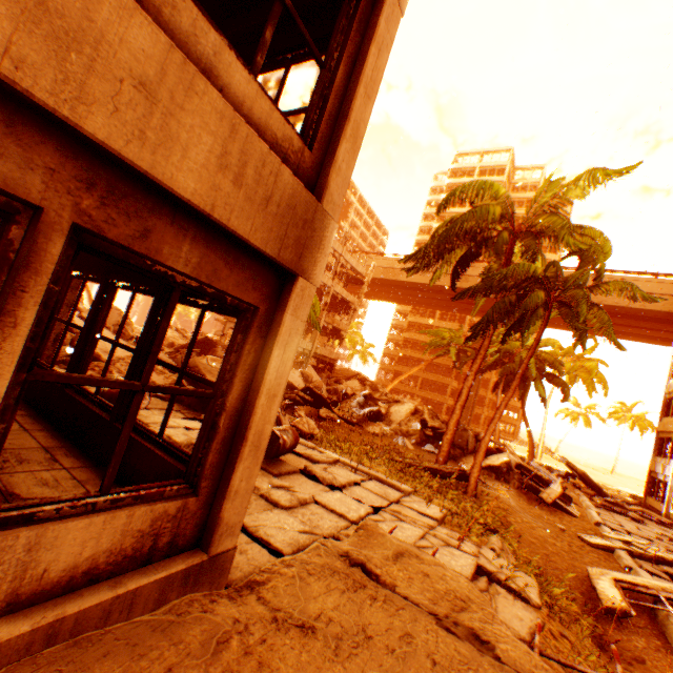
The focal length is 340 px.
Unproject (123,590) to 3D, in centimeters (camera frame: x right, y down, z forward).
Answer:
(-135, 161, 213)

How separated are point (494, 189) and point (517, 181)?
60.8 meters

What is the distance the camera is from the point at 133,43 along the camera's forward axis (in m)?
1.60

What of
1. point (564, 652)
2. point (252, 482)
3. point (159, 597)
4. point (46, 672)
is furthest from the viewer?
point (564, 652)

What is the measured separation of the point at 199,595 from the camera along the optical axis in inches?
83.5

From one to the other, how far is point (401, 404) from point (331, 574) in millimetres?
20432

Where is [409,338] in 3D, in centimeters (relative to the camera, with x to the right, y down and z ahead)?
(1276, 28, 5875)

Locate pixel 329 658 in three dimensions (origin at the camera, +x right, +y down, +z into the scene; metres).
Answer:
(-0.04, 1.85, 1.93)

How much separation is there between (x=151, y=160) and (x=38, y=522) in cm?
202

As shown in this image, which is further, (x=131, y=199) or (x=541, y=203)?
(x=541, y=203)

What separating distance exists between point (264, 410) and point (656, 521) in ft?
86.2

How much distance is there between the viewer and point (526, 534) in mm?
9500

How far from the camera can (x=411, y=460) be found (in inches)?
535

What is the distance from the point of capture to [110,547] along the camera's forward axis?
2137 mm

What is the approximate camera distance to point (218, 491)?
110 inches

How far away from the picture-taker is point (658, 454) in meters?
25.6

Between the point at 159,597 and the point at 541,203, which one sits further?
the point at 541,203

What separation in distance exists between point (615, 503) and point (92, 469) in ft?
78.9

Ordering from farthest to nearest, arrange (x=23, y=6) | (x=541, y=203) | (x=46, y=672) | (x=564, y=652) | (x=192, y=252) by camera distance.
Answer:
(x=541, y=203)
(x=564, y=652)
(x=192, y=252)
(x=46, y=672)
(x=23, y=6)

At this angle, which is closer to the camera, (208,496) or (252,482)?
(208,496)

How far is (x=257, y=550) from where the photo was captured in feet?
11.9

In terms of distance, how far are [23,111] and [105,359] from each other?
9426 millimetres

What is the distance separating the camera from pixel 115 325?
11555 millimetres
